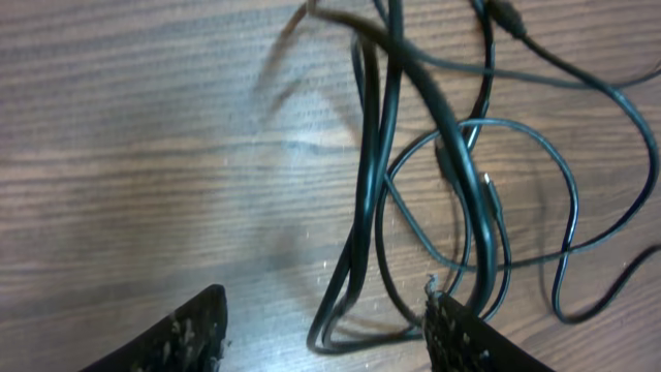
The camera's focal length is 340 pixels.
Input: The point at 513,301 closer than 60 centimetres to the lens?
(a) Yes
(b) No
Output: a
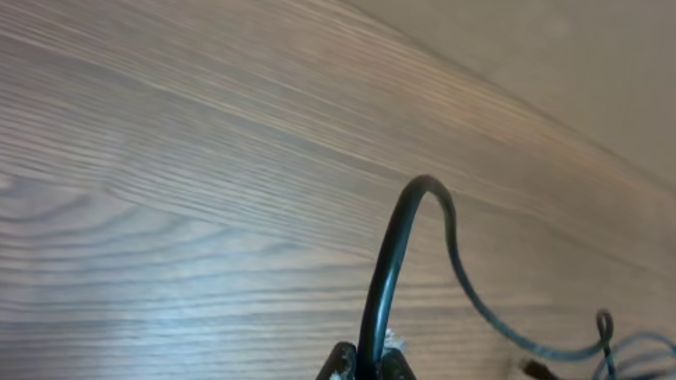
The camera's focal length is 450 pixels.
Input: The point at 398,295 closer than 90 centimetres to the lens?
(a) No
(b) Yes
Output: b
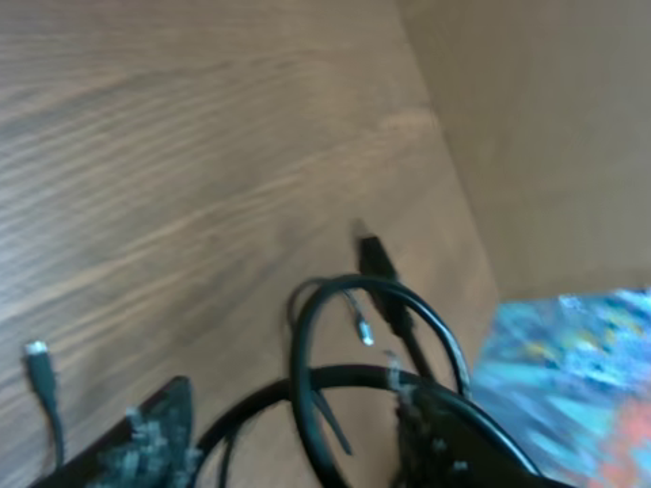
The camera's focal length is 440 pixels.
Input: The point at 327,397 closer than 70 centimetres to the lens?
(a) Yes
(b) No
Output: a
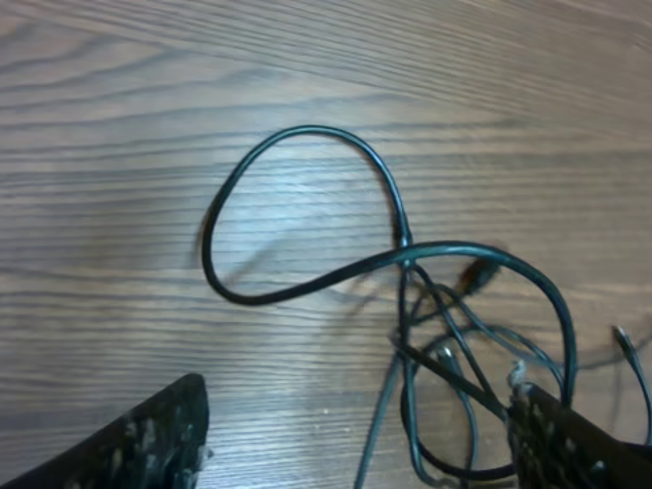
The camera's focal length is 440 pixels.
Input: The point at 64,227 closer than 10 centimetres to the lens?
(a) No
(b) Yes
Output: a
